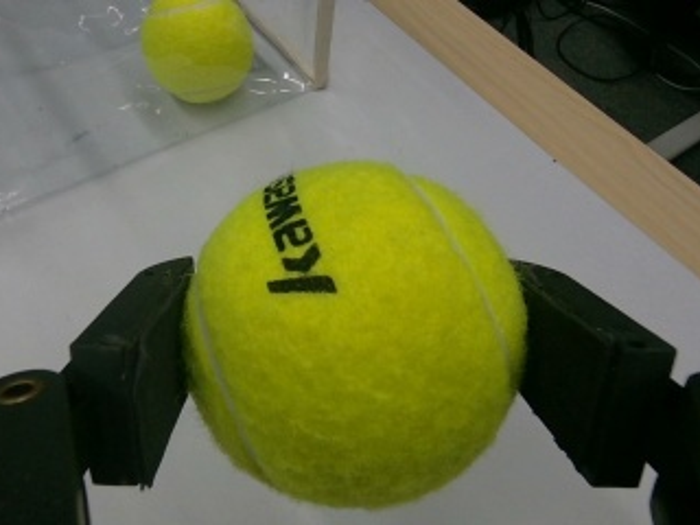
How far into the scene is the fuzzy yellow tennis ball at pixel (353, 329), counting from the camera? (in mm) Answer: Approx. 69 mm
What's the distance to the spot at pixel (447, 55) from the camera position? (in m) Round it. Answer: Approx. 0.39 m
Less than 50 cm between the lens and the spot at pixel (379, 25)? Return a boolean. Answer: True
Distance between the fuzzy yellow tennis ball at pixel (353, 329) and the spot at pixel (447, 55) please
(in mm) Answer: Approx. 380 mm
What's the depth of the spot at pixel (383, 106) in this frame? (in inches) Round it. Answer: Approx. 13 in
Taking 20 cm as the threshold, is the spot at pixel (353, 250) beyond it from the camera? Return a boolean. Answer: False
